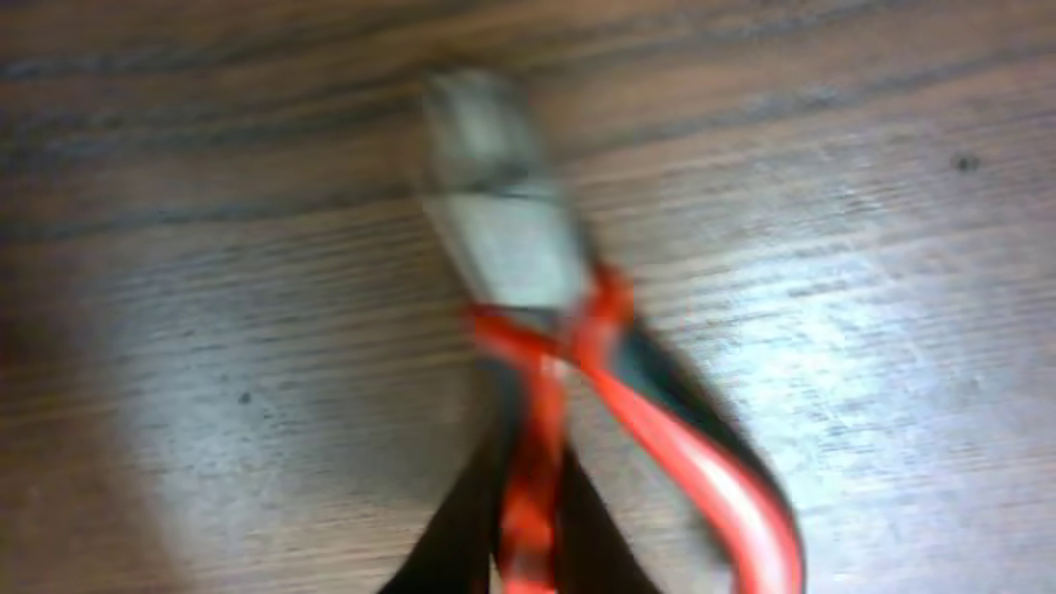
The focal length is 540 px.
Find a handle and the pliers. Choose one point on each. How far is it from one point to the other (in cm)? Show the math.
Handle: pixel (702, 454), depth ≈ 9.1 cm
Pliers: pixel (522, 517), depth ≈ 9.0 cm
Gap across the image ≈ 3.2 cm
Depth gap = 9.1 - 9.0 = 0.1 cm
Distance = sqrt(gap across the image^2 + depth gap^2) = sqrt(3.2^2 + 0.1^2) = 3.2 cm
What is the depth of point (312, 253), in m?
0.078
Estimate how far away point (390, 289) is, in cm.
8.0
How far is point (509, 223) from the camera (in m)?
0.075
